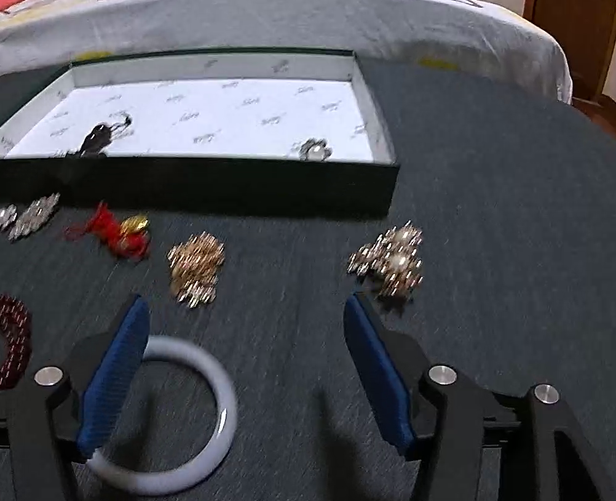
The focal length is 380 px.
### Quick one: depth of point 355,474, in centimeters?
12.7 centimeters

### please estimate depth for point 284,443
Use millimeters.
135 millimeters

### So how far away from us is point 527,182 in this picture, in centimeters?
27.0 centimeters

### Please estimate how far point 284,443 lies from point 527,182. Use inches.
10.4 inches

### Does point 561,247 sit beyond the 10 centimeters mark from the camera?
yes

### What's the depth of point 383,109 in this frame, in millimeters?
342 millimeters

